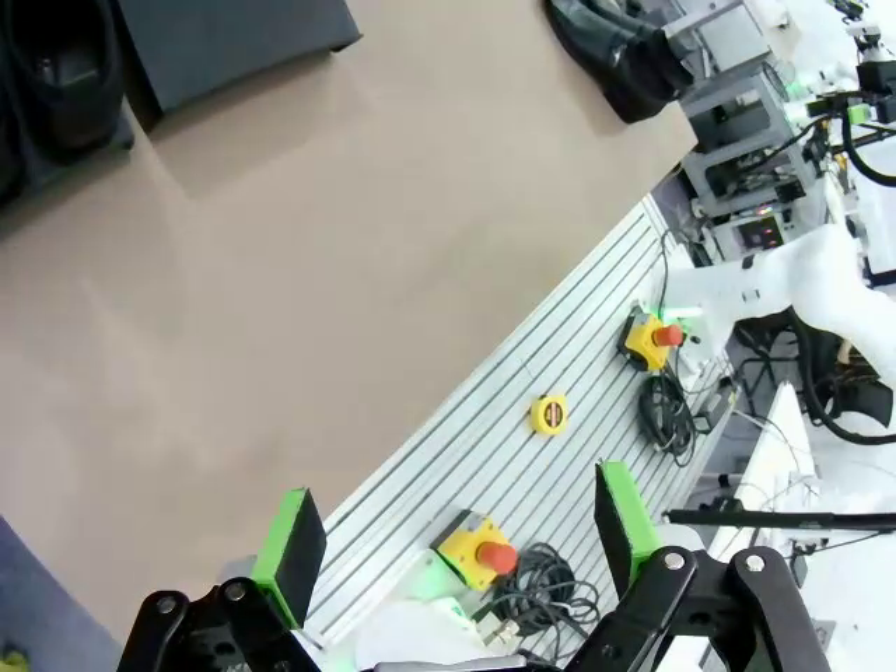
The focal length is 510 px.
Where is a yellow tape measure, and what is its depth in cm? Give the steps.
Pixel: (549, 415)
Edge pixels: (548, 395), (548, 434)
Apparent span = 434 - 395 = 39 px
Real span ≈ 5.8 cm
Distance from the camera = focal length × real span / apparent span = 510 × 5.8 / 39 = 75.8 cm
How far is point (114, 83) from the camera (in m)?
0.244
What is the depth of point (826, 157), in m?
2.138
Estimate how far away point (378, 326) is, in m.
0.481
